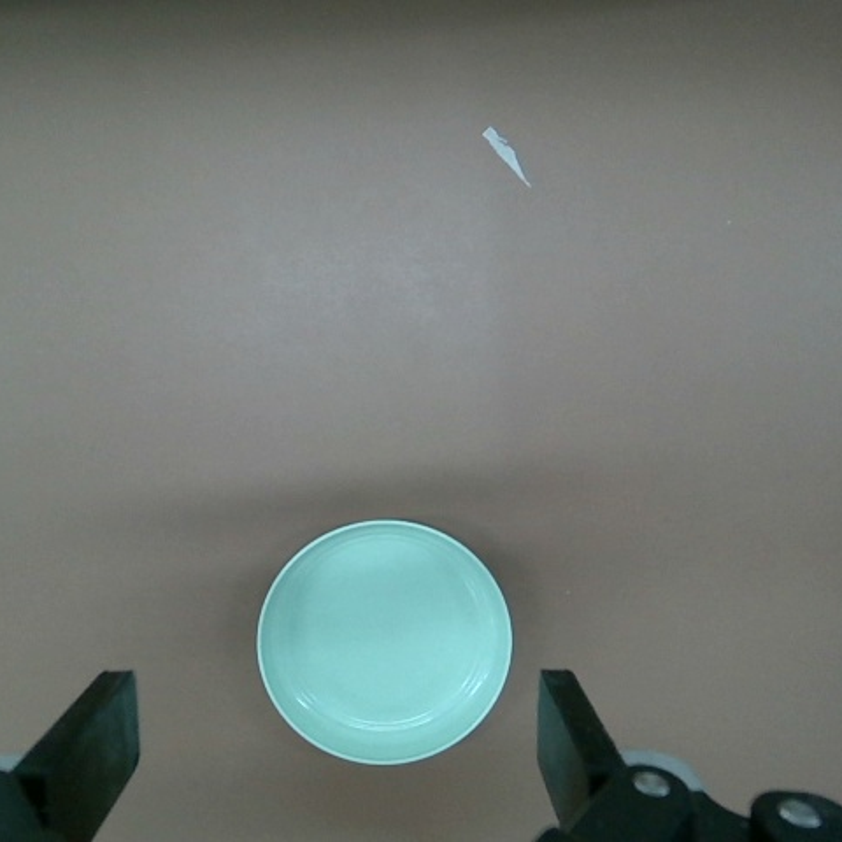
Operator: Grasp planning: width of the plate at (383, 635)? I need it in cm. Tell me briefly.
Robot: The plate at (383, 635) measures 19.6 cm across.
